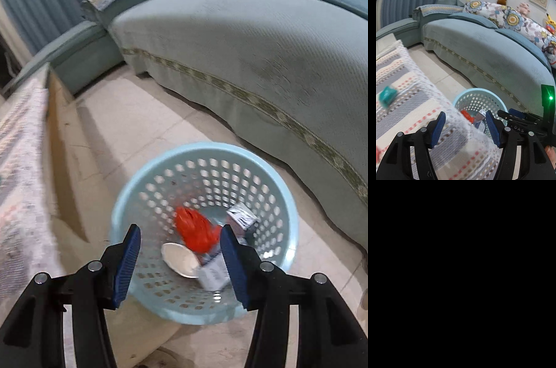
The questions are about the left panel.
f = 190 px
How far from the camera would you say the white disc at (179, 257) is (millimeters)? In this image, the depth of the white disc at (179, 257) is roughly 371 millimeters.
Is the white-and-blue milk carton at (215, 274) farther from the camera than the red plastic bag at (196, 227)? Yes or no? no
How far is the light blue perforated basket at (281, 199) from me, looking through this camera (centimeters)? The camera is separated from the light blue perforated basket at (281, 199) by 24.2 centimeters.
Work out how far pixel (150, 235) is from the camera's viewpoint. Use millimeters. From the viewpoint of this photo, pixel (150, 235) is 365 millimeters away.
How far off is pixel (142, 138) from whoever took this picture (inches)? From the viewpoint of this photo, pixel (142, 138) is 28.3 inches away.
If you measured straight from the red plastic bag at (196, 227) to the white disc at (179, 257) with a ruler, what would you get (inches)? A string stretched from the red plastic bag at (196, 227) to the white disc at (179, 257) would measure 2.8 inches.
